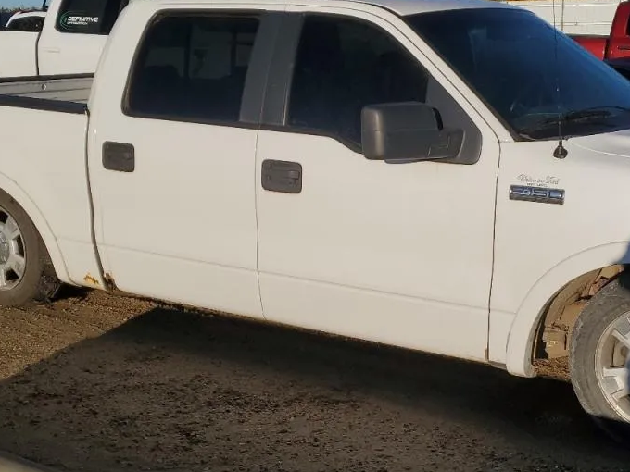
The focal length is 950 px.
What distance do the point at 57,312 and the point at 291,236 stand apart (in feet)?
7.38

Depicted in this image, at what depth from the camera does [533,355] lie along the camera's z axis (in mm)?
4049

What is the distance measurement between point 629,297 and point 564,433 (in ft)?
2.63

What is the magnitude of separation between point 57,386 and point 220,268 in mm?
1050

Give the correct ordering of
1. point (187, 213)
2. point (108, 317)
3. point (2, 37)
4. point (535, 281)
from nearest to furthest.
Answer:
1. point (535, 281)
2. point (187, 213)
3. point (108, 317)
4. point (2, 37)

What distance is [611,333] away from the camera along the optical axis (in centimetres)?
381

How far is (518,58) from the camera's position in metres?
4.52

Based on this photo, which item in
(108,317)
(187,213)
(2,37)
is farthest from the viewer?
(2,37)

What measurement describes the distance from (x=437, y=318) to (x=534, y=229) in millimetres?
617

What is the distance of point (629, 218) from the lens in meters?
3.64

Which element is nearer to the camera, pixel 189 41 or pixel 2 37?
pixel 189 41

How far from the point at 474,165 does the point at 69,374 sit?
2.50 metres

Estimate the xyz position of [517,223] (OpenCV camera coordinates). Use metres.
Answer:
(0.84, -0.05, 3.89)

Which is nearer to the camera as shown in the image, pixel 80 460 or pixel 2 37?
pixel 80 460

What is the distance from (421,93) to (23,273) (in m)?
2.93

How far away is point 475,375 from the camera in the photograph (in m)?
4.94

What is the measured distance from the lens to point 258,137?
15.0 ft

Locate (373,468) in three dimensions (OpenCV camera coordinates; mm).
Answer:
(246, 972, 3940)

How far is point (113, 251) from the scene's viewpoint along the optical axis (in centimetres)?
523

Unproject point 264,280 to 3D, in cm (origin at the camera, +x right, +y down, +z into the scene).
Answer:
(-24, 22, 466)

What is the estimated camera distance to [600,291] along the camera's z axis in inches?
152

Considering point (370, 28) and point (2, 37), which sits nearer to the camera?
point (370, 28)

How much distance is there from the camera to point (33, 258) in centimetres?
581
